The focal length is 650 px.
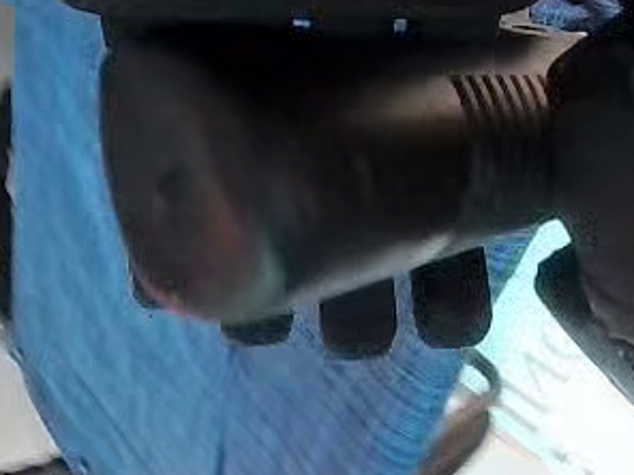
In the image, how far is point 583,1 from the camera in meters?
0.07

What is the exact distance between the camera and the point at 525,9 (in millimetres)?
85

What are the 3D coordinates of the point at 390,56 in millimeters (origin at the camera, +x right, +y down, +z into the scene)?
(9, -22, 77)

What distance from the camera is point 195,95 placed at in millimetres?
71

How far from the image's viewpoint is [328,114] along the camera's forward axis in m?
0.07

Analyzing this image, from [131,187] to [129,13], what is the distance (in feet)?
0.08

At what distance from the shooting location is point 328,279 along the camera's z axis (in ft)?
0.26

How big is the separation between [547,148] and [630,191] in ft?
0.04

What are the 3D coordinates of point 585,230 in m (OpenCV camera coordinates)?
(0.035, -0.001, 0.084)

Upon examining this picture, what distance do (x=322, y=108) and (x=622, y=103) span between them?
32 millimetres

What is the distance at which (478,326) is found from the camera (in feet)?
0.47

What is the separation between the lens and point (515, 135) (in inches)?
3.23

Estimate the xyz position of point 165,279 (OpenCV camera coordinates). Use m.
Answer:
(-0.020, 0.005, 0.087)

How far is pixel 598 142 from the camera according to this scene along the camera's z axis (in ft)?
0.24

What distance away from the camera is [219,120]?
7.0 cm

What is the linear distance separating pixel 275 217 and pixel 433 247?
0.96 inches
